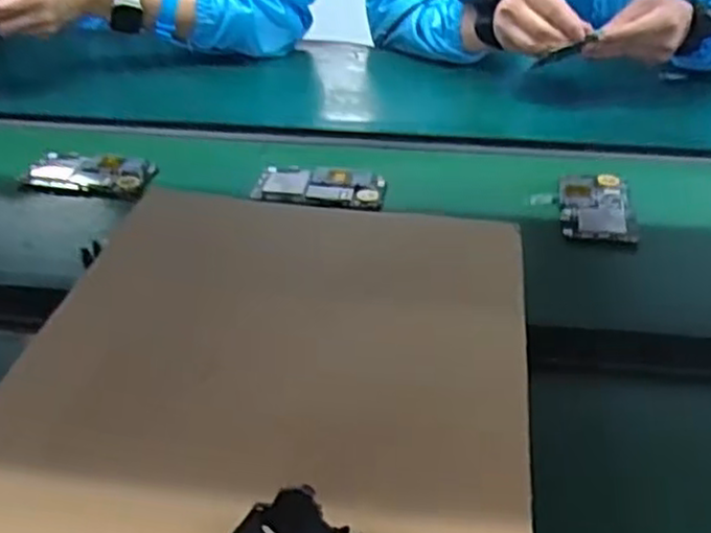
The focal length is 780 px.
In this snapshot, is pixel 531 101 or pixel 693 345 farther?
pixel 531 101

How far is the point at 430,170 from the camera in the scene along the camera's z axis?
2.552ft

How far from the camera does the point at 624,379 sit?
57.6 centimetres

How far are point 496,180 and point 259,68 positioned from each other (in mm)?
422

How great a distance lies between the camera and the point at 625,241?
66.8 centimetres

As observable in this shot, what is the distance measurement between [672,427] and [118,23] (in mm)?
763

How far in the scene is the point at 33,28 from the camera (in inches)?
34.40

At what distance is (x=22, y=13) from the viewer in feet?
2.796

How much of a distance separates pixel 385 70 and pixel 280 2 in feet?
0.537

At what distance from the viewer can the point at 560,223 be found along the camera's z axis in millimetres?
677

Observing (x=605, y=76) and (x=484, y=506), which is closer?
(x=484, y=506)

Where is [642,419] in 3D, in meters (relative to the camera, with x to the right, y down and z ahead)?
(0.216, 0.116, 0.579)

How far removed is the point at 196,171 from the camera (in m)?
0.757

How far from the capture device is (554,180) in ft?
2.477

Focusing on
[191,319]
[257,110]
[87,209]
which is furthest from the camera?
[257,110]

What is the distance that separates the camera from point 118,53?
1.142 meters

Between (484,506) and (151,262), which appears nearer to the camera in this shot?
(484,506)

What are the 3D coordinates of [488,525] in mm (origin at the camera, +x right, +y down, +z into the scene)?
(63, 122, 365)

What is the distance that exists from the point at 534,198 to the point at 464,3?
14.38 inches

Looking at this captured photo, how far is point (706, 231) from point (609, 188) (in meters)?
0.098

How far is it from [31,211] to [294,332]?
343 mm

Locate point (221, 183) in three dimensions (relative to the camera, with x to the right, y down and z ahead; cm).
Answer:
(-12.8, -7.9, 74.3)

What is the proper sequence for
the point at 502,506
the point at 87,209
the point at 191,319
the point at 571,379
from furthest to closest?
1. the point at 87,209
2. the point at 571,379
3. the point at 191,319
4. the point at 502,506
